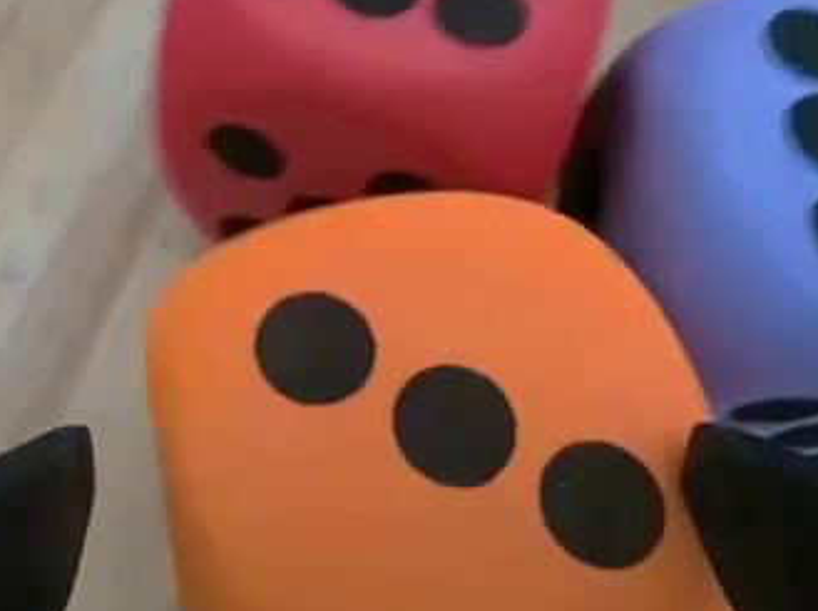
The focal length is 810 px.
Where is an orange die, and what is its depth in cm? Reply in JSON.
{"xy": [431, 401], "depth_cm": 10.7}
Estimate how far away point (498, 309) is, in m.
0.113
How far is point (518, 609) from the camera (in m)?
0.099
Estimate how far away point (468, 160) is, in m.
0.141
